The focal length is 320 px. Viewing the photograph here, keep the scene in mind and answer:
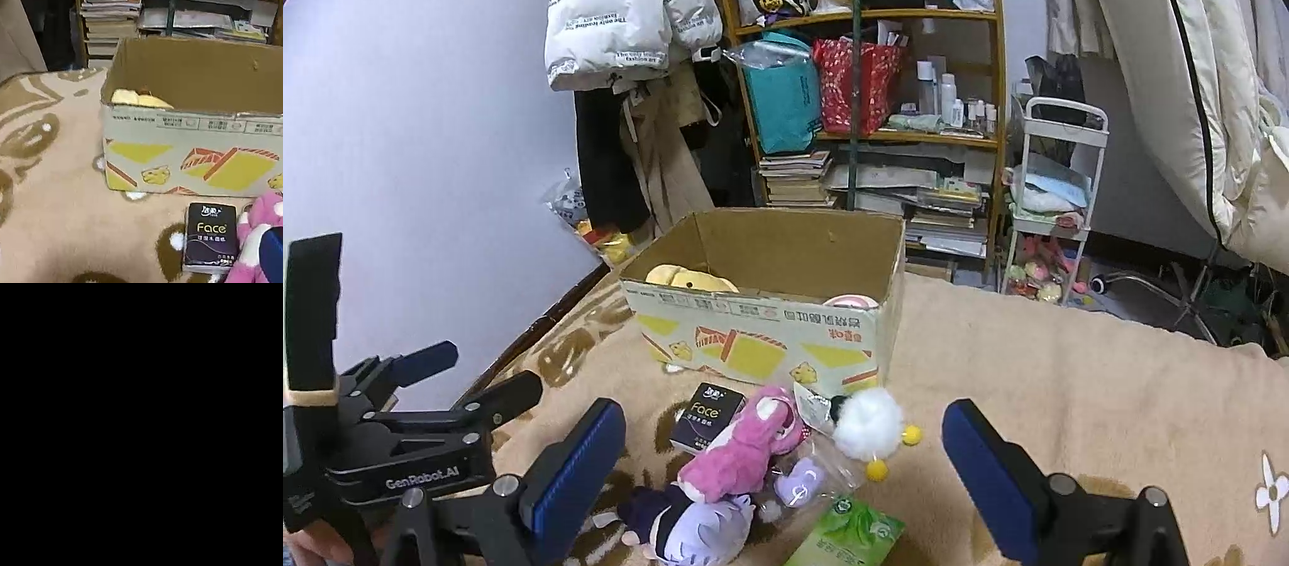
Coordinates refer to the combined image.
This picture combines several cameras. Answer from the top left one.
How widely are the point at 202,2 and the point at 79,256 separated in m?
0.959

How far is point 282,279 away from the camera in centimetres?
9.1

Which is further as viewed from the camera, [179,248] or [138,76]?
[138,76]

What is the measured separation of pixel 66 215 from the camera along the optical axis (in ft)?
1.017

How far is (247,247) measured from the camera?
251mm

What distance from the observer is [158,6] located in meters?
1.005

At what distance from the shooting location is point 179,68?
15.11 inches

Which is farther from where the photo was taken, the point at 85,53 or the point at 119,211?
the point at 85,53

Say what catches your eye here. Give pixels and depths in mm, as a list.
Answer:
- patterned blanket [10, 195]: 333 mm

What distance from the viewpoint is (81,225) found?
30.2 cm

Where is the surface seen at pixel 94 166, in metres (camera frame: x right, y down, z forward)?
(-0.053, 0.028, 0.359)

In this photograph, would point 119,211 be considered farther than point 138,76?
No

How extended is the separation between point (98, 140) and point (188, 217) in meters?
0.160

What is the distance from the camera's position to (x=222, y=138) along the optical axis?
0.272m

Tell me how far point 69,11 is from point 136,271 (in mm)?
968

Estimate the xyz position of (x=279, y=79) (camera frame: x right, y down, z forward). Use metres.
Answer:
(0.178, -0.080, 0.381)

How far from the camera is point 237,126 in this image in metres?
0.262

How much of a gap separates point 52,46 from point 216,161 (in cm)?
98.5
